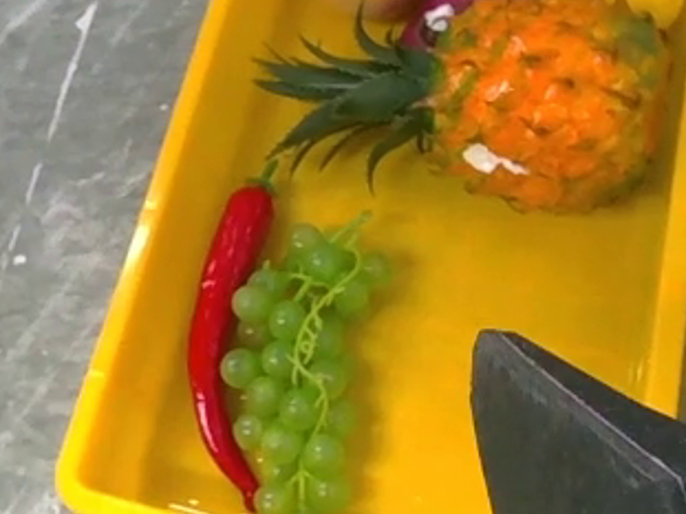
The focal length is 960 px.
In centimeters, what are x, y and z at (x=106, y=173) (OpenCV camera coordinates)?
(-13.8, -4.9, 54.4)

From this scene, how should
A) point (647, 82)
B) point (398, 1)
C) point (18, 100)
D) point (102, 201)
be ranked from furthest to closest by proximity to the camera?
point (18, 100) > point (102, 201) > point (398, 1) > point (647, 82)

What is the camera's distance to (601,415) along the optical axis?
105 mm

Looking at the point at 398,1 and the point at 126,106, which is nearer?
the point at 398,1

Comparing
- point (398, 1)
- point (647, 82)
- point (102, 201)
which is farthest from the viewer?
point (102, 201)

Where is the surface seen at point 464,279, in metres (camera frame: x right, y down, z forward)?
(0.058, 0.010, 0.480)

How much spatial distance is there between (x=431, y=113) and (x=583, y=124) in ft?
0.22

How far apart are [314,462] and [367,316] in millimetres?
84

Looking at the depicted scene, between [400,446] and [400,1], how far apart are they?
22.8cm

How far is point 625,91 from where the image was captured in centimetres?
40.8

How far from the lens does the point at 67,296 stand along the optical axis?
0.52 metres

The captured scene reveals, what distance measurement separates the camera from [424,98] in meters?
0.44

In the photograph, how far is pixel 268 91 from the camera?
53.3 centimetres

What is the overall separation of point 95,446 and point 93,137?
206 mm

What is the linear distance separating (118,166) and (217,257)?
0.11 m

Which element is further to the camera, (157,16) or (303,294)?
(157,16)

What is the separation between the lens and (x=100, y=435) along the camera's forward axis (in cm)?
42.7

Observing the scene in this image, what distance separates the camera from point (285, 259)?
1.581ft

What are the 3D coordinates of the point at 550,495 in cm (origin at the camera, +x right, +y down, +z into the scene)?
(2.4, 2.8, 11.6)

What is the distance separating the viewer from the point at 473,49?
0.42 m

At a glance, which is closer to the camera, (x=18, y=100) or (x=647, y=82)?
(x=647, y=82)

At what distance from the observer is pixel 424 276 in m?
0.48

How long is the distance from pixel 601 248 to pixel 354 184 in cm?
12.6
